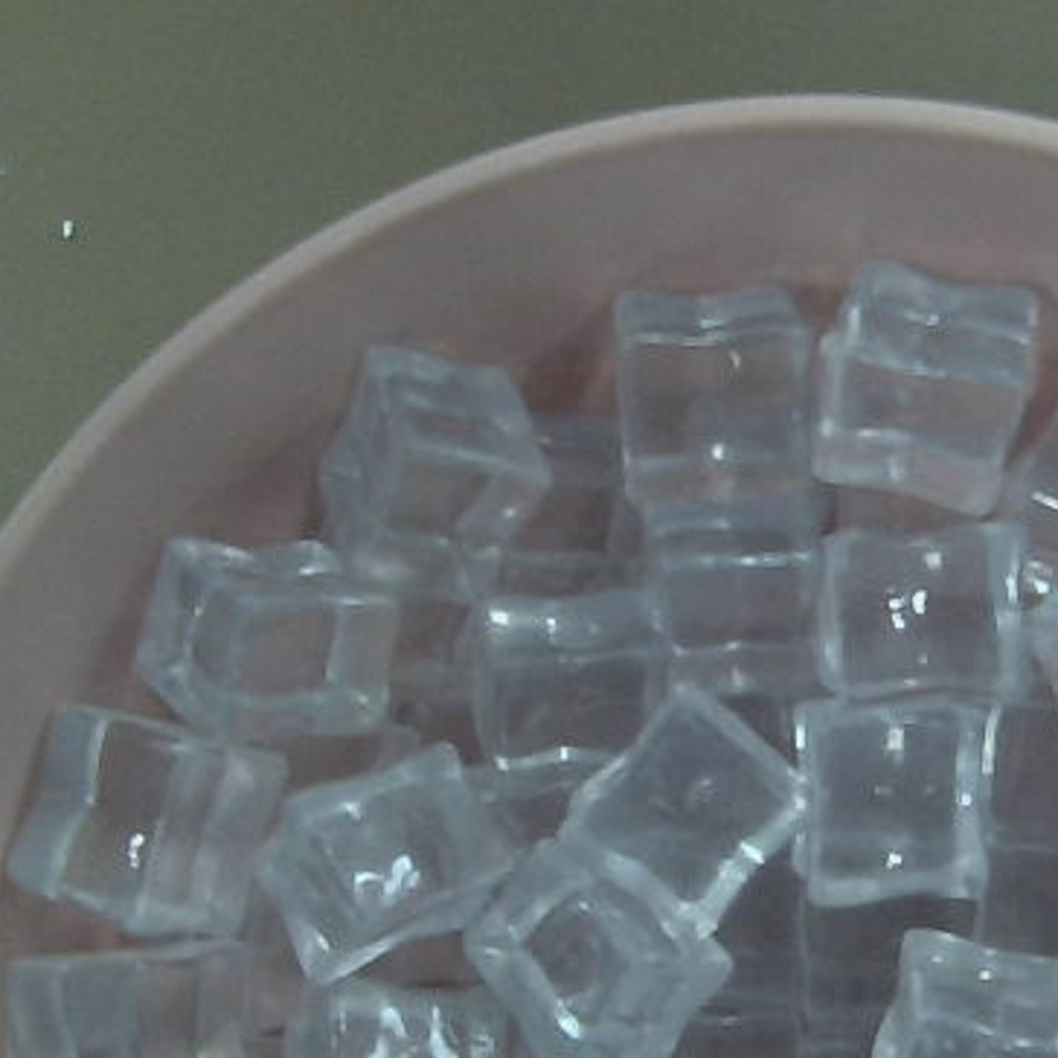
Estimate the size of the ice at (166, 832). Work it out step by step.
Real span ≈ 2.5 cm
Endpoints: (36, 793), (250, 858)
Span in pixels = √((250 - 36)² + (858 - 793)²) = 224 px
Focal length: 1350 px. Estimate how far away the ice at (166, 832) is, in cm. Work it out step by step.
Distance = focal length · real span / span in pixels = 1350 · 2.5 / 224 = 15.1 cm
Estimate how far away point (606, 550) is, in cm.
17.4
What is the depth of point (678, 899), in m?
0.17
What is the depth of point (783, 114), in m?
0.14
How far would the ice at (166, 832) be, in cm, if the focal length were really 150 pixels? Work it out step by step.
Distance = focal length · real span / span in pixels = 150 · 2.5 / 224 = 1.7 cm
